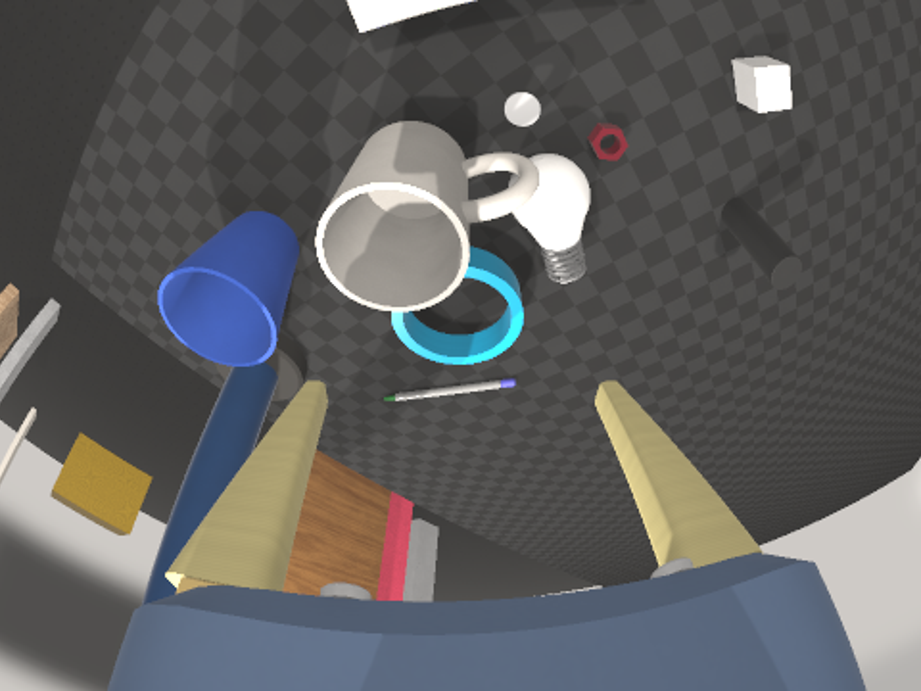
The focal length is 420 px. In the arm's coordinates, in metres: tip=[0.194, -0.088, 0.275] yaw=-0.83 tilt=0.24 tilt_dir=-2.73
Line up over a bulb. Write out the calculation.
Bulb: pixel (557, 215)
Where the gripper would land: (464, 135)
Gap right in the picture ≈ 0.048 m
Gap up in the picture ≈ -0.024 m
Picture right, in the arm's axes = (cos(yaw), sin(yaw)) = (cos(-0.83), sin(-0.83)) = (0.675, -0.738)
Picture up, in the arm's axes = (-sin(yaw), cos(yaw)) = (0.738, 0.675)
Move = gap right × picture right + gap up × picture up = 0.048 × (0.675, -0.738) + (-0.024) × (0.738, 0.675) = (0.015, -0.052) m
Goal = tip + move = (0.194, -0.088) + (0.015, -0.052) = (0.209, -0.140) m
Distance to move = √(0.015² + (-0.052)²) = 0.054 m
Lined up before the move (within 0.02 m)? 0.054 ≥ 0.02, so no
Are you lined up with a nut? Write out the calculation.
Nut: pixel (613, 148)
Where the gripper would land: (464, 135)
Gap right in the picture ≈ 0.087 m
Gap up in the picture ≈ 0.003 m
Picture right, in the arm's axes = (cos(yaw), sin(yaw)) = (cos(-0.83), sin(-0.83)) = (0.675, -0.738)
Picture up, in the arm's axes = (-sin(yaw), cos(yaw)) = (0.738, 0.675)
Move = gap right × picture right + gap up × picture up = 0.087 × (0.675, -0.738) + 0.003 × (0.738, 0.675) = (0.061, -0.062) m
Goal = tip + move = (0.194, -0.088) + (0.061, -0.062) = (0.255, -0.150) m
Distance to move = √(0.061² + (-0.062)²) = 0.087 m
Lined up (within 0.02 m)? 0.087 ≥ 0.02, so no
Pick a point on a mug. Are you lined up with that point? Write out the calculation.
Mug: pixel (405, 229)
Where the gripper would land: (464, 135)
Gap right in the picture ≈ -0.033 m
Gap up in the picture ≈ -0.055 m
Picture right, in the arm's axes = (cos(yaw), sin(yaw)) = (cos(-0.83), sin(-0.83)) = (0.675, -0.738)
Picture up, in the arm's axes = (-sin(yaw), cos(yaw)) = (0.738, 0.675)
Move = gap right × picture right + gap up × picture up = -0.033 × (0.675, -0.738) + (-0.055) × (0.738, 0.675) = (-0.063, -0.013) m
Goal = tip + move = (0.194, -0.088) + (-0.063, -0.013) = (0.131, -0.101) m
Distance to move = √((-0.063)² + (-0.013)²) = 0.064 m
Lined up (within 0.02 m)? 0.064 ≥ 0.02, so no
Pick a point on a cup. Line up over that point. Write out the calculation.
Cup: pixel (225, 308)
Where the gripper would land: (464, 135)
Gap right in the picture ≈ -0.159 m
Gap up in the picture ≈ -0.104 m
Picture right, in the arm's axes = (cos(yaw), sin(yaw)) = (cos(-0.83), sin(-0.83)) = (0.675, -0.738)
Picture up, in the arm's axes = (-sin(yaw), cos(yaw)) = (0.738, 0.675)
Move = gap right × picture right + gap up × picture up = -0.159 × (0.675, -0.738) + (-0.104) × (0.738, 0.675) = (-0.184, 0.047) m
Goal = tip + move = (0.194, -0.088) + (-0.184, 0.047) = (0.010, -0.041) m
Distance to move = √((-0.184)² + 0.047²) = 0.190 m
Lined up before the move (within 0.02 m)? 0.190 ≥ 0.02, so no
